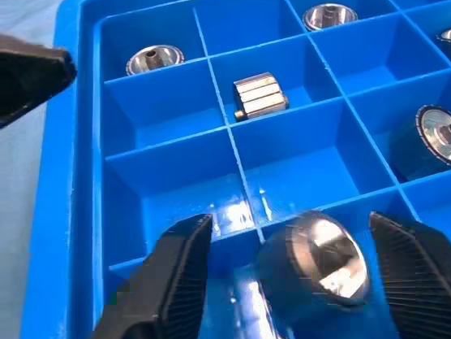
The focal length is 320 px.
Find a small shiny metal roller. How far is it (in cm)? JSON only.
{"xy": [156, 57], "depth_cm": 18.2}
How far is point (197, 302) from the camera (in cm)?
8.1
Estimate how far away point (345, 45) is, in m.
0.175
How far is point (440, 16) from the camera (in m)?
0.174
